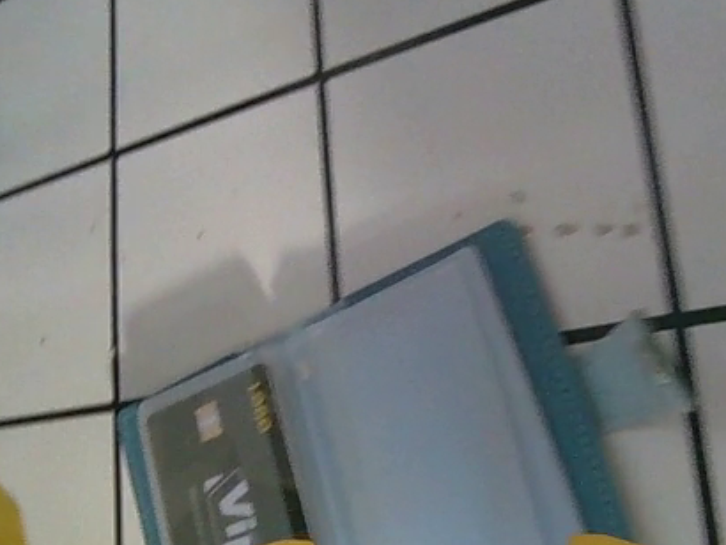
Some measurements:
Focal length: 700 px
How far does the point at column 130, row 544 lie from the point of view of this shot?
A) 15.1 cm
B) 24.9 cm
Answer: B
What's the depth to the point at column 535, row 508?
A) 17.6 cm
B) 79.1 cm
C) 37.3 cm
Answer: A
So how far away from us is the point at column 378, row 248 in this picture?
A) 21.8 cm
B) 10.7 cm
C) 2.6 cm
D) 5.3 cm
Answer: A
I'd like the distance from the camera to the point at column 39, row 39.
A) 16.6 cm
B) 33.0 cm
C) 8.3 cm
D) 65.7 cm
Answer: B
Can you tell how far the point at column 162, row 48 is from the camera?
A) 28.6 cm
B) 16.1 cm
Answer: A
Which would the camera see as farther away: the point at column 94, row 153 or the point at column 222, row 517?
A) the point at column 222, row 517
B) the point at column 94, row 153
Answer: B
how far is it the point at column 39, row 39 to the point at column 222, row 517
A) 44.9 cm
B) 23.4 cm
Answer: B
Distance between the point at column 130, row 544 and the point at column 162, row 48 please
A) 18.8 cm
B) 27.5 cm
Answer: A
